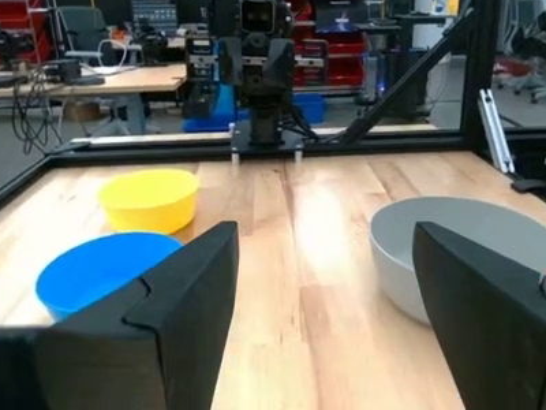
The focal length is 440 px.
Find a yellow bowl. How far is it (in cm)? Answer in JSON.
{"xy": [138, 211], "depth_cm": 50.0}
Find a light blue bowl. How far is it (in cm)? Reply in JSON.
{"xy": [86, 274], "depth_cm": 40.1}
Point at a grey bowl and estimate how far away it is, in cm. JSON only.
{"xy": [486, 223], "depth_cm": 43.1}
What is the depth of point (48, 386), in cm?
3.7
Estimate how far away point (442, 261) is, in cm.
8.9
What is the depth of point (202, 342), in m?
0.078
